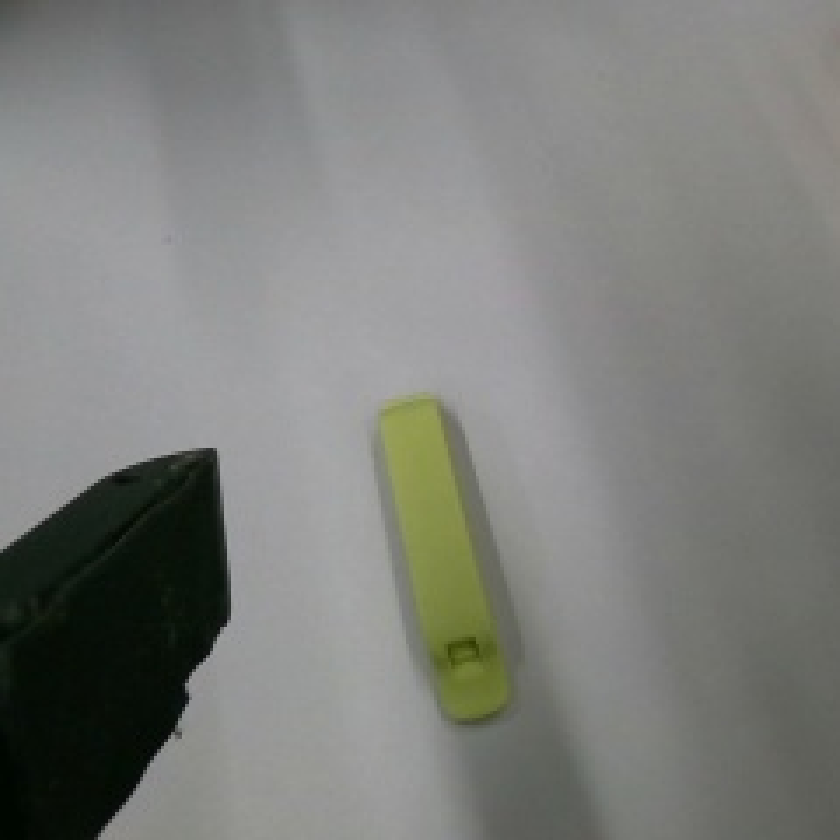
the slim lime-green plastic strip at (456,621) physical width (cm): 1.2
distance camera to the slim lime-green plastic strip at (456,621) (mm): 143
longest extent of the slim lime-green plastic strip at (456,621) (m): 0.065
